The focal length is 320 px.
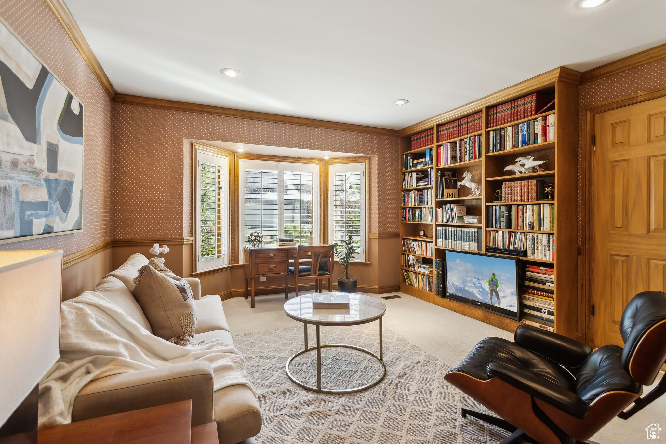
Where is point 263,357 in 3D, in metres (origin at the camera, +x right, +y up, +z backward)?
(-0.60, -1.17, -2.79)

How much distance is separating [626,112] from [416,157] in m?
2.52

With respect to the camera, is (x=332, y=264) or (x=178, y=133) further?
(x=332, y=264)

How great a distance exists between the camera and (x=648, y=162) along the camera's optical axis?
2.66 metres

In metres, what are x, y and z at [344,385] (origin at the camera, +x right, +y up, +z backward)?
(0.08, -1.18, -2.34)

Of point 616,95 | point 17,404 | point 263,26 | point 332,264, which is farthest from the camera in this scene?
point 332,264

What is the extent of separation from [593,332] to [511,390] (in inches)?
86.3

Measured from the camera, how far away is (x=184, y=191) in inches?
156

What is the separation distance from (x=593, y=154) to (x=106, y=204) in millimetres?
4796

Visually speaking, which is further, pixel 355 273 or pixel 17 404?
pixel 355 273

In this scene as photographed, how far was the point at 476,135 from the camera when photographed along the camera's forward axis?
3.87 meters

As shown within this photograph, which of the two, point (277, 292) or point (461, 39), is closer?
point (461, 39)

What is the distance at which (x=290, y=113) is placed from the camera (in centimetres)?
432

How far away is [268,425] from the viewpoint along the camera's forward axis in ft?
6.23

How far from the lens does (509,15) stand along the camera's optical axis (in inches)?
84.4

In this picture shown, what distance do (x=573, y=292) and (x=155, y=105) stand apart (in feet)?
15.8

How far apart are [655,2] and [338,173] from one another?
3857 millimetres

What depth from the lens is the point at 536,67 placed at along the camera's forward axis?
115 inches

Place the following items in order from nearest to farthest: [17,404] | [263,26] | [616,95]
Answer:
[17,404] < [263,26] < [616,95]

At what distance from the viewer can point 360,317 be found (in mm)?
2402

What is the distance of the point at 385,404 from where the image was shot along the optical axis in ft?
6.94

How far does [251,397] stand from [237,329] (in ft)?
7.20

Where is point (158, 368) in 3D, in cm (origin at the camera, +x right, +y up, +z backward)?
(-70, -59, -130)
